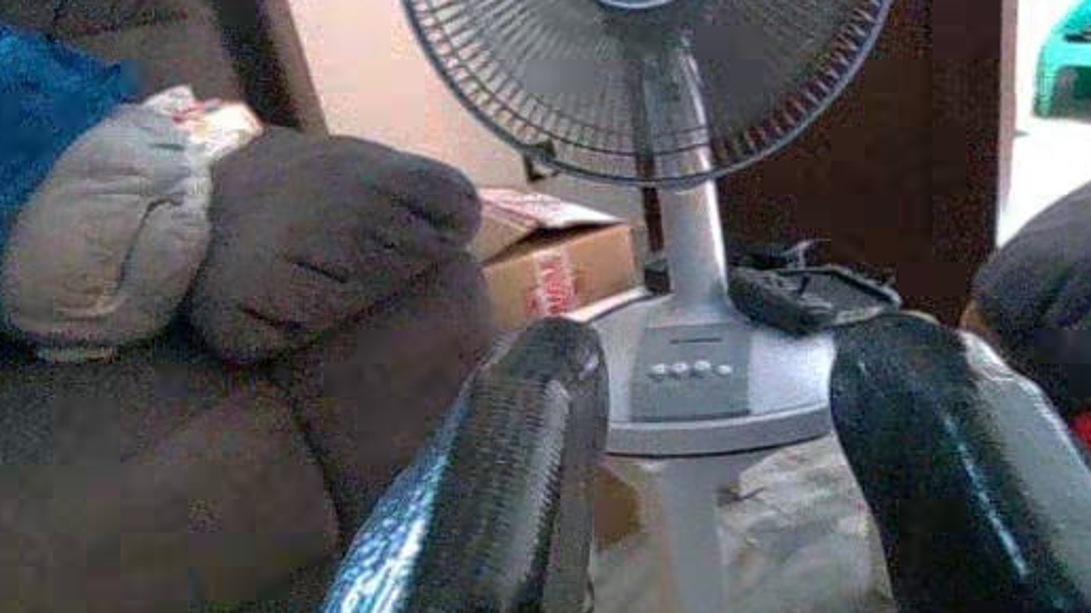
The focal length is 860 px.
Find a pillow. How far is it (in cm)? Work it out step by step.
Pixel: (311, 258)
Endpoints: (191, 292), (424, 159)
Size in the image = √((424 − 191)² + (292 − 159)²) = 268 px
True size ≈ 24.8 cm
Depth = focal length × true size ÷ size in the image = 860 × 24.8 ÷ 268 = 79.6 cm
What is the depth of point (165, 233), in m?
0.790
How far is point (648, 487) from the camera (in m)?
0.740
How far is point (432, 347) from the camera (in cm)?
87.9
